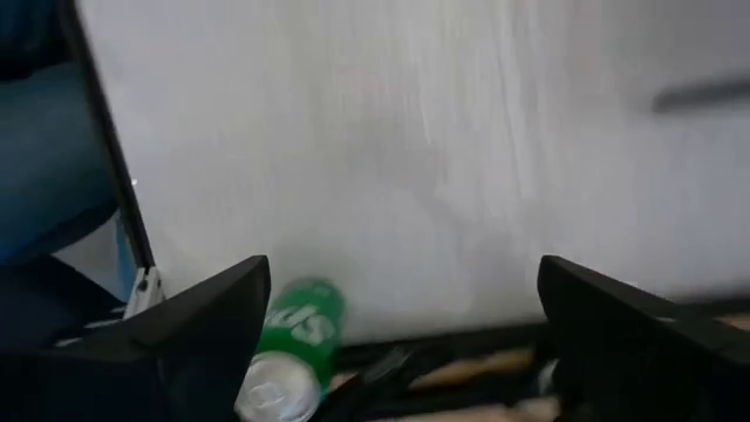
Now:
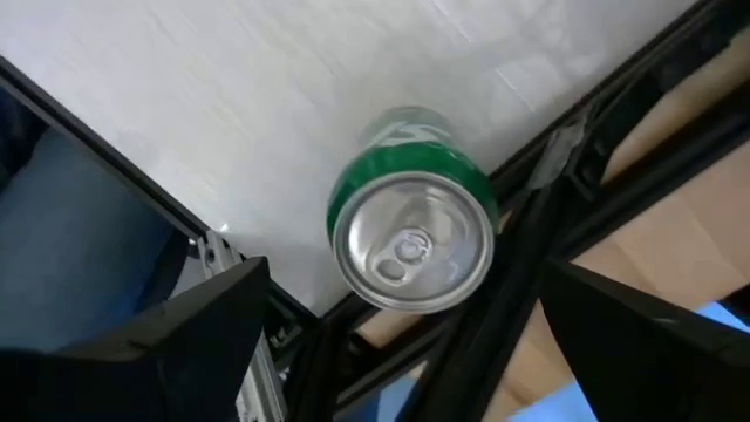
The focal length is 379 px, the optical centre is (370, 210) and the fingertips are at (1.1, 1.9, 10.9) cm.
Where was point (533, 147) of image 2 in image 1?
[380, 347]
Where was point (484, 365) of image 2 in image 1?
out of view
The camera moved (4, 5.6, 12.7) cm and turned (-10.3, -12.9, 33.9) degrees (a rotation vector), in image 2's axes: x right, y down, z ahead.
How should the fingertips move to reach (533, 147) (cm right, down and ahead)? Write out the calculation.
In image 1: (380, 347)
Lens distortion: small
Corrected for the turn = (380, 347) rotated by (10.3, 12.9, -33.9) degrees = (517, 229)
Parallax in y = 229 − 147 = 82 px
Pixels from centre = 229 − 210 = 19 px
Depth = (focal length × move down − pixels from centre × move ahead) ÷ parallax = (379 × 5.6 − 19 × 12.7) ÷ 82 = (2122.4 − 241.3) ÷ 82 = 1881.1 ÷ 82 = 22.9 cm
Right of the camera ≈ 10.0 cm
Down from the camera ≈ -3.8 cm
Offset = (right, down, depth) − fingertips = (10.0, -3.8, 22.9) − (1.1, 1.9, 10.9) = (8.9, -5.7, 12.0) cm
Would the fingertips close on that exact spot? no
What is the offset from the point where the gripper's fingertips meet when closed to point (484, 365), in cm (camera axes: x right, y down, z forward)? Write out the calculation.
In image 1: out of view, so can't triangulate
Estimated depth ≈ 14.2 cm
Right of the camera = (x − centre x) × depth ÷ focal length = (484 − 370) × 14.2 ÷ 379 = 4.3 cm
Down from the camera = (y − centre y) × depth ÷ focal length = (365 − 210) × 14.2 ÷ 379 = 5.8 cm
Offset = (right, down, depth) − fingertips = (4.3, 5.8, 14.2) − (1.1, 1.9, 10.9) = (3.2, 3.9, 3.3) cm
Would the fingertips close on that exact spot? no
